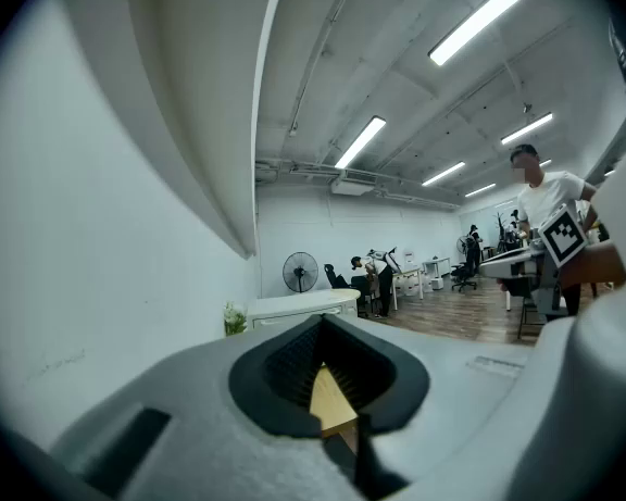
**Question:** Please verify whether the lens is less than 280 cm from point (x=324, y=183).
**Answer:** no

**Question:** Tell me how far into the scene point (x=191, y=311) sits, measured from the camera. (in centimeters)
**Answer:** 36.4

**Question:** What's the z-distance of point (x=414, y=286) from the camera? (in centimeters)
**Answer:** 371.8

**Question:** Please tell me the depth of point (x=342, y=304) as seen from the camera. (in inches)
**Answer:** 25.0

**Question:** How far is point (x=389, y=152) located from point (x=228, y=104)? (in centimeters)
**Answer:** 363.1

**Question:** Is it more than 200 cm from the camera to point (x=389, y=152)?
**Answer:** yes

